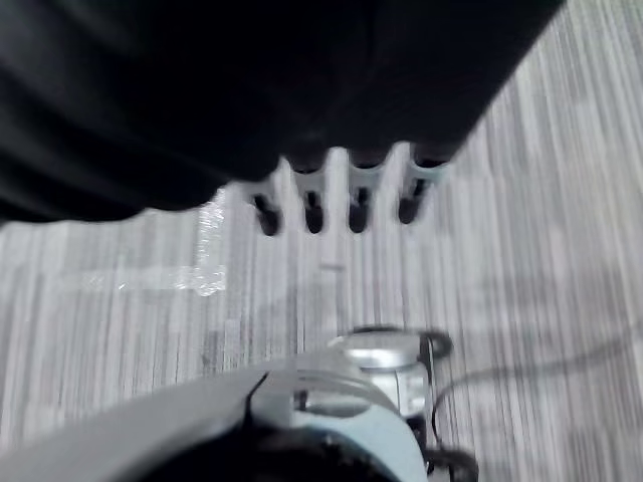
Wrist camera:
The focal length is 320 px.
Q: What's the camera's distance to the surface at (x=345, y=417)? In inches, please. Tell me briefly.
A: Depth: 5.3 inches.
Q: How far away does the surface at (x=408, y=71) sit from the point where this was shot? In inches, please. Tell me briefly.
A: About 2.8 inches.
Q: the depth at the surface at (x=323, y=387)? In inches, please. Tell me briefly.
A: I'd say 5.8 inches.
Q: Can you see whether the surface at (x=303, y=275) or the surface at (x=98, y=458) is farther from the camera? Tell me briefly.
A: The surface at (x=303, y=275) is the farther one.
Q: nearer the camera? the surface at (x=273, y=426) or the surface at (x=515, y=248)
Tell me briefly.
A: the surface at (x=273, y=426)
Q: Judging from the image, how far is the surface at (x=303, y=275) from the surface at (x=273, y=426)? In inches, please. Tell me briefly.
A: Close to 21.6 inches.
